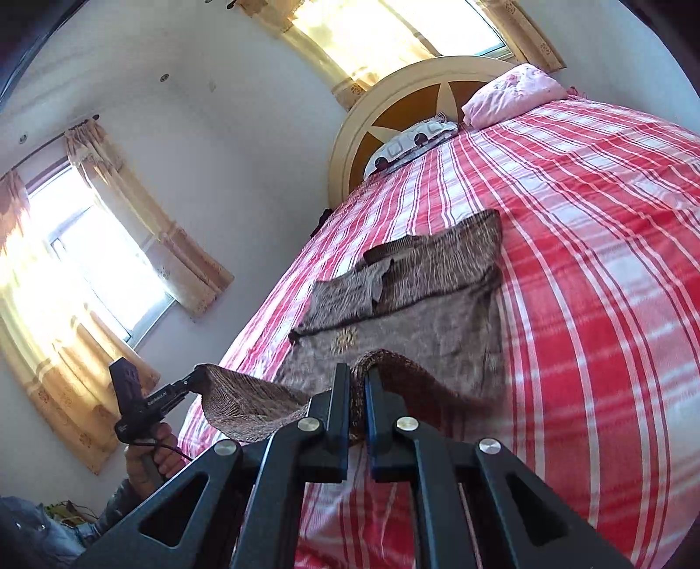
* **the point at 145,381/the point at 372,490 farther from lens:** The point at 145,381.
* **depth of the point at 309,85:** 5 feet.
* **line length the point at 337,173 to the point at 274,152:** 2 feet.
* **farther object (the point at 337,173 | the point at 429,108):** The point at 337,173.
* **the point at 309,85 distance from the point at 145,381:** 7 feet.
